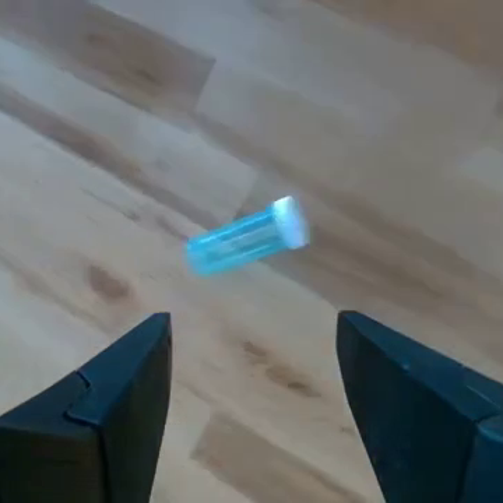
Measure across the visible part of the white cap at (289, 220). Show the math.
True span ≈ 2.5 cm
Opposite edges: (281, 199), (300, 246)
Span in pixels = √((300 - 281)² + (246 - 199)²) = 51 px
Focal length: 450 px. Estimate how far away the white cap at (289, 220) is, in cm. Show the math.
Distance = focal length × true span / span in pixels = 450 × 2.5 / 51 = 22.1 cm
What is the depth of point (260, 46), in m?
0.240
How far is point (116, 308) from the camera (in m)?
0.289
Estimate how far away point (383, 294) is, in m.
0.233
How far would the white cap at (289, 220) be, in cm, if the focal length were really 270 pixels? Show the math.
Distance = focal length × true span / span in pixels = 270 × 2.5 / 51 = 13.2 cm
